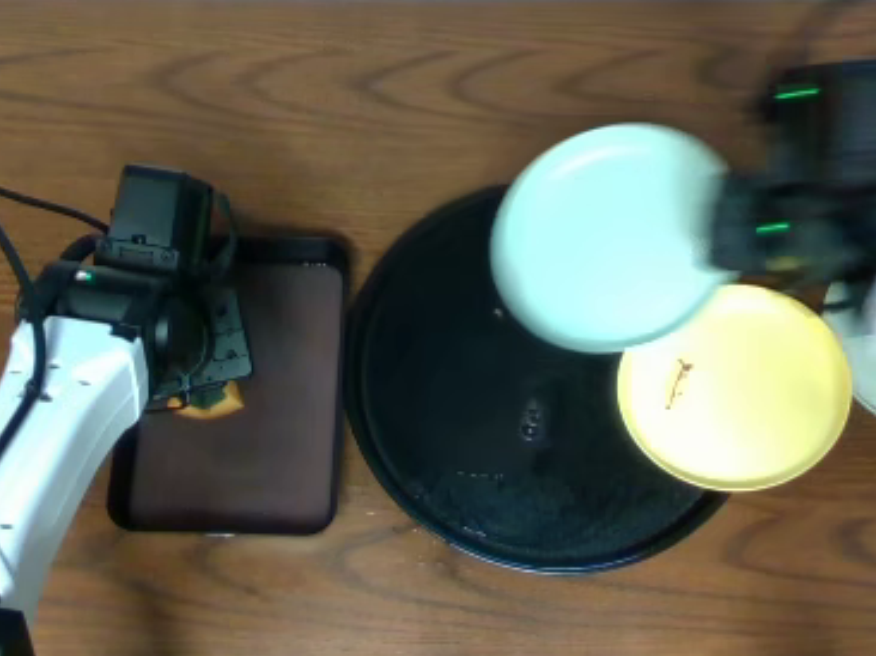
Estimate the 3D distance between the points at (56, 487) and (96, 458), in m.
0.051
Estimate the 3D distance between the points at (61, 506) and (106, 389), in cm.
6.6
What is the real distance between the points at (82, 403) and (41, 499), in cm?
5.9
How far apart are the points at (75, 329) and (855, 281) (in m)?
0.410
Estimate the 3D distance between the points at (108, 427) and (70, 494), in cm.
4.7
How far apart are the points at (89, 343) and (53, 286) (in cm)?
5.4
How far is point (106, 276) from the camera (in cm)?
60.0
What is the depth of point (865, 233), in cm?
56.4
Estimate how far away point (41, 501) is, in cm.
48.9
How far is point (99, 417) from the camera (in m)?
0.544
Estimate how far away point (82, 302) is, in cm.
58.0
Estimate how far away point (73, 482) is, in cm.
52.2
